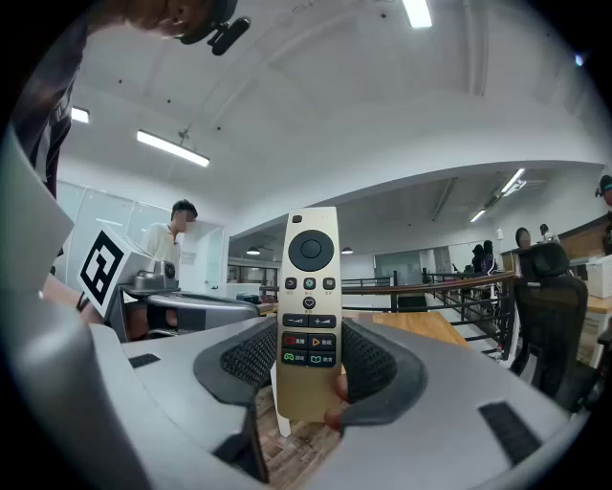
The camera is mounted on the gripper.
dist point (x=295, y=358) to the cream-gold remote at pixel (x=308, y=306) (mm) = 44
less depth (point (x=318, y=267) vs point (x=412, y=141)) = point (x=318, y=267)
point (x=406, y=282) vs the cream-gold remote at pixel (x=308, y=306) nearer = cream-gold remote at pixel (x=308, y=306)
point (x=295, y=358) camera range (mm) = 95
